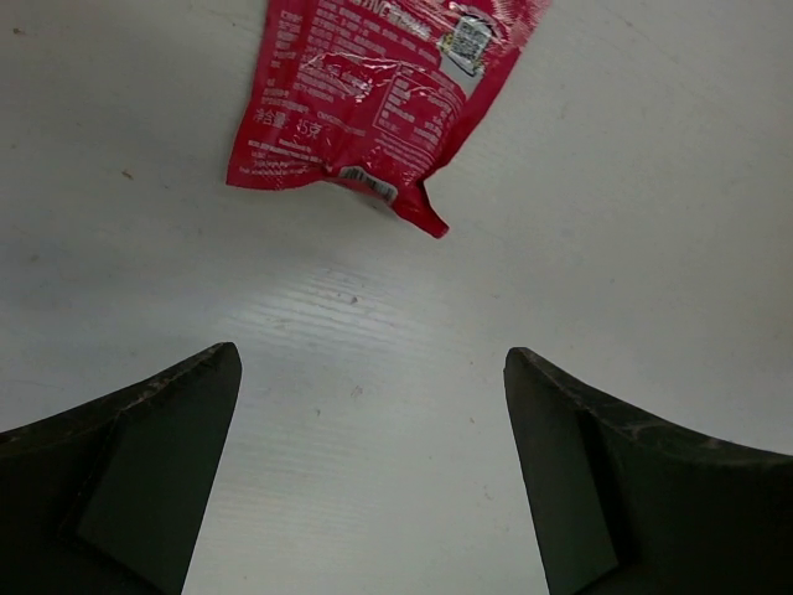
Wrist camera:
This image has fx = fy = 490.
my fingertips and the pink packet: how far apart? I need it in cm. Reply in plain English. 9.0 centimeters, roughly.
